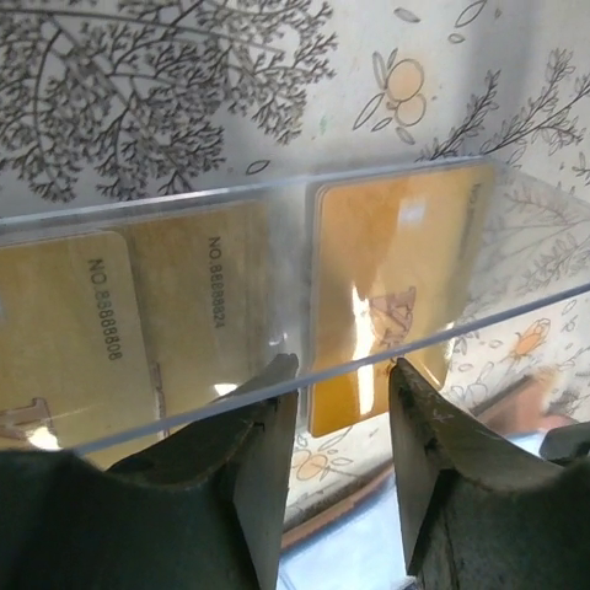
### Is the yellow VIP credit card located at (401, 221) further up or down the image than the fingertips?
Up.

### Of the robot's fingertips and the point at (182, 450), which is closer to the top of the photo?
The robot's fingertips.

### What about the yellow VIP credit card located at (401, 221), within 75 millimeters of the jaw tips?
Yes.

